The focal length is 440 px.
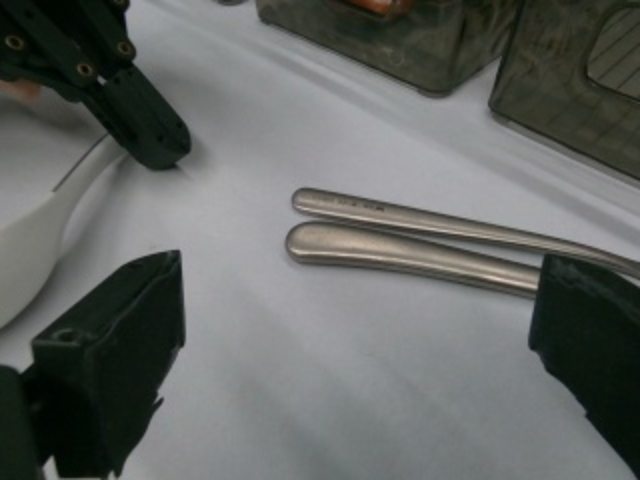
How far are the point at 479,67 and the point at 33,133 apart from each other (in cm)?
23.4

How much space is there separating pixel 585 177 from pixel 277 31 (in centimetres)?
19.8

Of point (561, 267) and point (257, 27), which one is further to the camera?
point (257, 27)

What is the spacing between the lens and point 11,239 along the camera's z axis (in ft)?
0.48

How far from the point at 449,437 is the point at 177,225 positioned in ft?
0.41

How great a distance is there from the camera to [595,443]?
118 millimetres

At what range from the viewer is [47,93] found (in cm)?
24.3

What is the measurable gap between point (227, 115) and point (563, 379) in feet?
0.62

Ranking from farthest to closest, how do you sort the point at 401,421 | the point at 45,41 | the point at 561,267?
the point at 45,41 > the point at 401,421 > the point at 561,267

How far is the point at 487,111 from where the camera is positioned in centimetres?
21.3

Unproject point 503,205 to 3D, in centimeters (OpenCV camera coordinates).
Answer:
(7.3, -1.4, 17.4)

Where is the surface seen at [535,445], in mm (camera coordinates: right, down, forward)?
(58, 56, 118)

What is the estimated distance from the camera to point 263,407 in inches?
5.02

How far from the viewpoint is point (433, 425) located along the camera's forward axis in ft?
0.40

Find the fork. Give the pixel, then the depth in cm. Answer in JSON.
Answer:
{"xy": [449, 227], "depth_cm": 16.3}

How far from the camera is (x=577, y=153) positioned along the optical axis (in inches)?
7.39

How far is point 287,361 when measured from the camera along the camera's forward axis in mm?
136

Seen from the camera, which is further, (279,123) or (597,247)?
(279,123)
